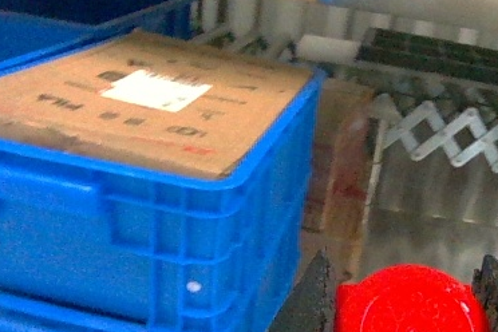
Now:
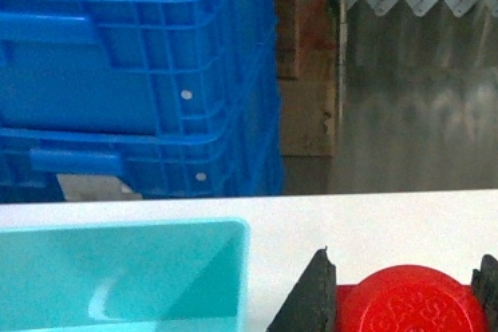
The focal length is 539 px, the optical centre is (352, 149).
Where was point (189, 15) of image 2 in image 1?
[215, 201]
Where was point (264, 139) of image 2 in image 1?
[274, 307]
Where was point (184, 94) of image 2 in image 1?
[190, 286]
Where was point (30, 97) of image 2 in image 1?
[9, 257]
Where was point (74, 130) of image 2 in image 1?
[52, 302]
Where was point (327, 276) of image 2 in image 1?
on the gripper
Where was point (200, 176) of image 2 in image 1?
out of view
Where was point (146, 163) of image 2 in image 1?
out of view
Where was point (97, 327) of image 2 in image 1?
out of view
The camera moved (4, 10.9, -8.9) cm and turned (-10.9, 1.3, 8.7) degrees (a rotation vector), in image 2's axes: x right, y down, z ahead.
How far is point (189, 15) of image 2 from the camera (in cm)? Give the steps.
Match in image 1: (215, 201)
Lens distortion: small
With the camera's turn undone = (215, 201) rotated by (10.9, -1.3, -8.7) degrees = (204, 120)
Disparity in y = 120 - 15 = 105 px
Pixels from centre = 120 - 149 = -29 px
Depth = (focal length * move down - pixels from centre * move ahead) / disparity = (539 * 10.9 - (-29) * (-8.9)) / 105 = (5875.1 - 258.1) / 105 = 5617 / 105 = 53.5 cm
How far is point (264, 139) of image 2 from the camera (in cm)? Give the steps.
Match in image 1: (274, 307)
Lens distortion: small
With the camera's turn undone = (274, 307) rotated by (10.9, -1.3, -8.7) degrees = (281, 211)
Disparity in y = 211 - 139 = 72 px
Pixels from centre = 211 - 149 = 62 px
Depth = (focal length * move down - pixels from centre * move ahead) / disparity = (539 * 10.9 - 62 * (-8.9)) / 72 = (5875.1 - (-551.8)) / 72 = 6426.9 / 72 = 89.3 cm
